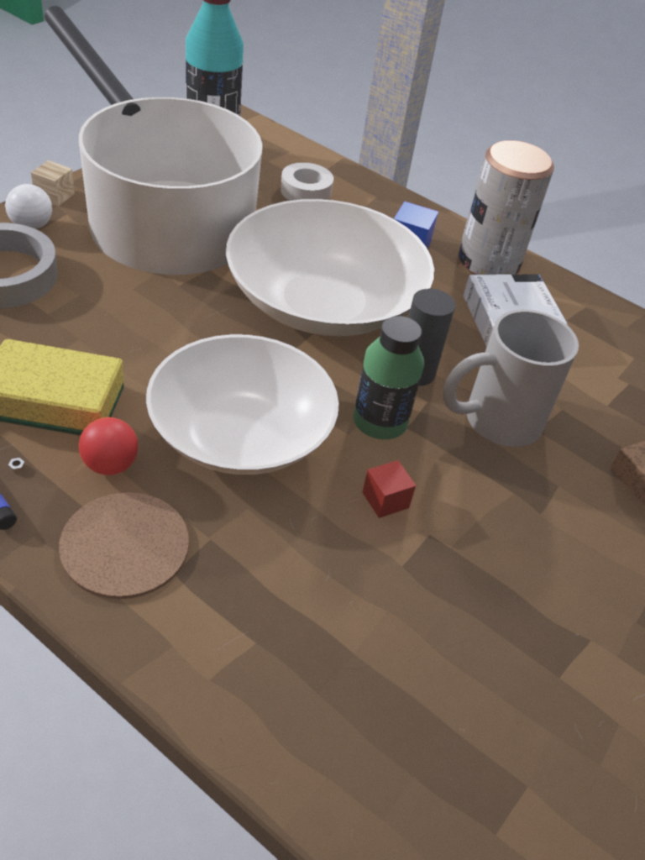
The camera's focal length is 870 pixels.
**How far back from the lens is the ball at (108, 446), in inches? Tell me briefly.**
24.6 inches.

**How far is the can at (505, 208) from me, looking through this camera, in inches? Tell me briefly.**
Around 32.4 inches.

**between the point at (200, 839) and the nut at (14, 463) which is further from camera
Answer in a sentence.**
The point at (200, 839) lies farther out.

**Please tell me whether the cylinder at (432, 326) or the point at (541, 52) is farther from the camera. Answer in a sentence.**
The more distant is the point at (541, 52).

